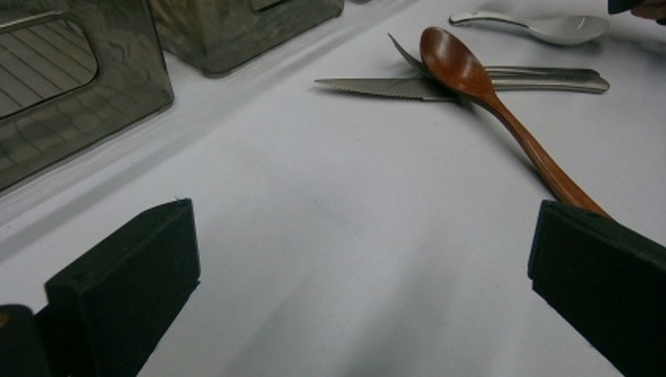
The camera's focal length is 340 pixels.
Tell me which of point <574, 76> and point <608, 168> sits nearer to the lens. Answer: Looks like point <608, 168>.
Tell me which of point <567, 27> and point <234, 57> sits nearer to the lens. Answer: Looks like point <234, 57>.
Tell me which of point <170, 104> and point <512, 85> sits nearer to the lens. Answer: Looks like point <170, 104>.
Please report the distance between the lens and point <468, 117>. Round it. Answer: It's about 22 centimetres away.
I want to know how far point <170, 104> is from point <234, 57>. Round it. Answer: Roughly 5 centimetres.
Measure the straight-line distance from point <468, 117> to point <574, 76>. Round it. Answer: Roughly 11 centimetres in a straight line.
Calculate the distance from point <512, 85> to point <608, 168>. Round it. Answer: Close to 8 centimetres.
